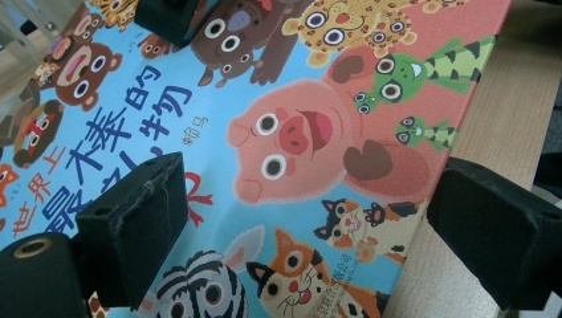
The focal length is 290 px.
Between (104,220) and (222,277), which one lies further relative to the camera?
(222,277)

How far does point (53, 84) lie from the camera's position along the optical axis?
0.186 metres

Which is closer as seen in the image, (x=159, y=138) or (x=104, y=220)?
(x=104, y=220)

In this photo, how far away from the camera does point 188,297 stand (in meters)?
0.095

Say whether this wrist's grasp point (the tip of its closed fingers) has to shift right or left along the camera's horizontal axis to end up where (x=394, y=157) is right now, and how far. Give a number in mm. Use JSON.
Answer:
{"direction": "right", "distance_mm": 24}

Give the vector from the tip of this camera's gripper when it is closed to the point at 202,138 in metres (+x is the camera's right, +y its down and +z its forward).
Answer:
(-0.041, -0.016, 0.002)

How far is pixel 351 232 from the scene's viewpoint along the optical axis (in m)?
0.083

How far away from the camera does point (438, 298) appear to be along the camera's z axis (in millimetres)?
120

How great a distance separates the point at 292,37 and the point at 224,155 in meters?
0.057

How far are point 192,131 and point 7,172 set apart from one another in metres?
0.141

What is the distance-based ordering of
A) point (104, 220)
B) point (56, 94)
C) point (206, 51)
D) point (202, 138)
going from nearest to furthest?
point (104, 220) → point (202, 138) → point (206, 51) → point (56, 94)

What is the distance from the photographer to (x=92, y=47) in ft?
0.598

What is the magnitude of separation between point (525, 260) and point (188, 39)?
156 mm

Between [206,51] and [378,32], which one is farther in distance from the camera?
[206,51]

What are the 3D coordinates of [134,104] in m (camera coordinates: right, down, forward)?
(-0.077, -0.029, 0.150)

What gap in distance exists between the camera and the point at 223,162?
0.344 feet

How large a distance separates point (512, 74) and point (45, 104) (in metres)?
0.298

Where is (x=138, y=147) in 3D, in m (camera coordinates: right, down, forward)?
(-0.066, -0.005, 0.132)

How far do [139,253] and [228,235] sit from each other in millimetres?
28

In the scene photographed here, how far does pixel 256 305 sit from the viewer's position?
0.093 m

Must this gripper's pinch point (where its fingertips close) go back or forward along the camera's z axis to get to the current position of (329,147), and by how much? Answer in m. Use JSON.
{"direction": "back", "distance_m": 0.020}

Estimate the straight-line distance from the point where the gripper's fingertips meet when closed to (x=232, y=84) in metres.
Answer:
0.050

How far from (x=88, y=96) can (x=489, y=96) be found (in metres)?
0.242

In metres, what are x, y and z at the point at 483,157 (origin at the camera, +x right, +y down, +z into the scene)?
(0.109, -0.001, 0.154)

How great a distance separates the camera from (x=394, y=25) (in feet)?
0.324

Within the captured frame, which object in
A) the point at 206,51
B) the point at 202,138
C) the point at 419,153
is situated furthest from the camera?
the point at 206,51

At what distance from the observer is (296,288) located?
3.30 inches
